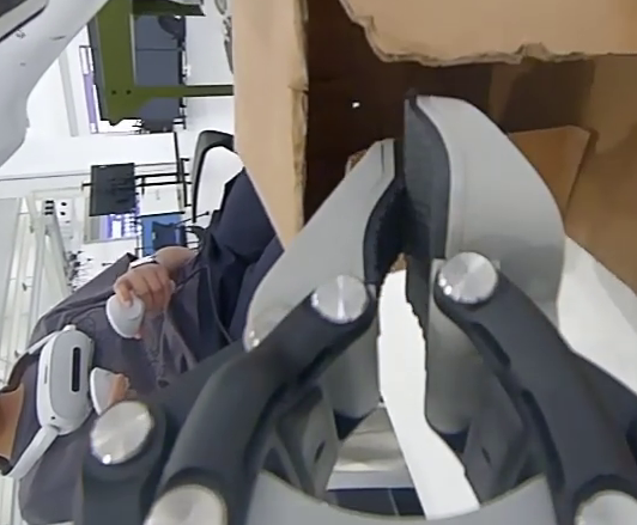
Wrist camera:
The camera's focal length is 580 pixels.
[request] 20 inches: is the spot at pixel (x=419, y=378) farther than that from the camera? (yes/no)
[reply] no
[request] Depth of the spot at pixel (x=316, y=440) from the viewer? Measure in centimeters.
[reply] 8.8 centimeters
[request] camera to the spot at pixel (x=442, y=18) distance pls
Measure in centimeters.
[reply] 10.0 centimeters
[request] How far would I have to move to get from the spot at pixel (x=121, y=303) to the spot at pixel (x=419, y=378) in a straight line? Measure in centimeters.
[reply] 72.3 centimeters
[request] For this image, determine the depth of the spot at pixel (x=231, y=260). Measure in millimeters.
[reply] 955 millimeters
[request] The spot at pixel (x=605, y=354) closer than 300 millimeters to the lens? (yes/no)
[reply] yes
